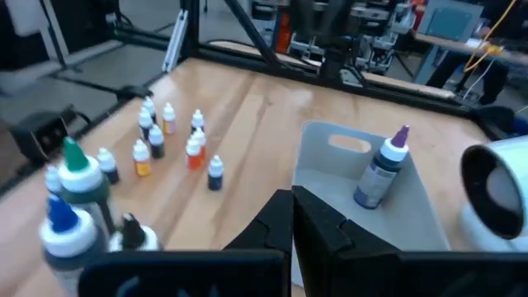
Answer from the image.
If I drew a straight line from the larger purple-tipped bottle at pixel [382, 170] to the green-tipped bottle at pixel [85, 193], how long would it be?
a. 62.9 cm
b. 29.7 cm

b

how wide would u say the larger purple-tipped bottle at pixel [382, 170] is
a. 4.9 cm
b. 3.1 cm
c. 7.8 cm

b

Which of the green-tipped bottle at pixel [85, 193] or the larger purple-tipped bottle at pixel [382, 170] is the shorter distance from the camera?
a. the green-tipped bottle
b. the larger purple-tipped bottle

a

